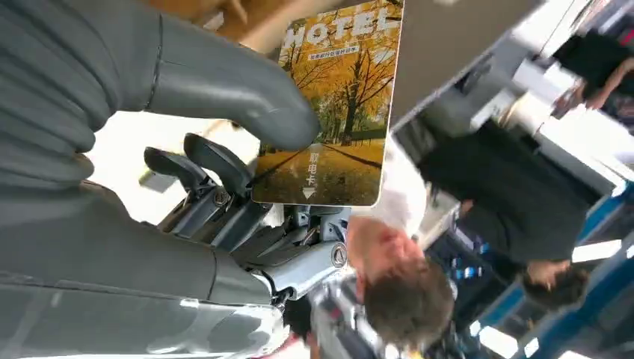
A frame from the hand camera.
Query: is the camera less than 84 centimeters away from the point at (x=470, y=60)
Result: yes
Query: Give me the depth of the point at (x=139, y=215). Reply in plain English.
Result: Depth: 53.3 centimeters.
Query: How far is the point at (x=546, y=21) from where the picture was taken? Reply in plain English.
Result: It's 51.4 centimeters away.
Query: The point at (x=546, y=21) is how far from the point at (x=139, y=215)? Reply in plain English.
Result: Roughly 73.4 centimeters in a straight line.
